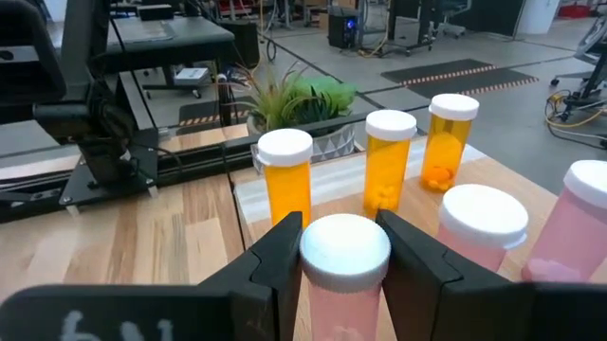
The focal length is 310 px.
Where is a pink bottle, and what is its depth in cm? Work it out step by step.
Position in the image: (345, 275)
Edges: (306, 277), (384, 277)
Span in the image = 384 − 306 = 78 px
Physical span ≈ 2.1 cm
Depth = focal length × physical span / span in the image = 310 × 2.1 / 78 = 8.3 cm
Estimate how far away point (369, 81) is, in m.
3.403
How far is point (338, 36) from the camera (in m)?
4.734
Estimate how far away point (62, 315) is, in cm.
3.4
